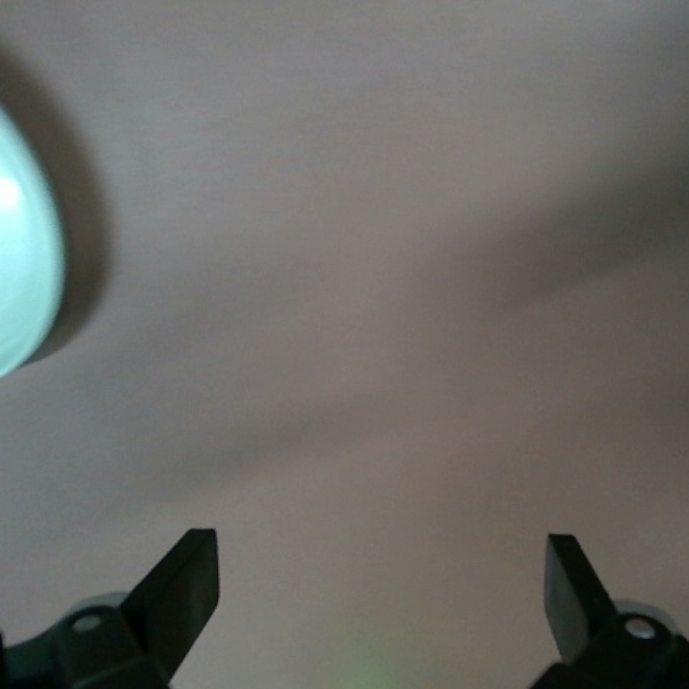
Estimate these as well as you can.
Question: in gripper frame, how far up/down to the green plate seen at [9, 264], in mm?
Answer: up: 96

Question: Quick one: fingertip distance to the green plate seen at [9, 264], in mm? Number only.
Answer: 272

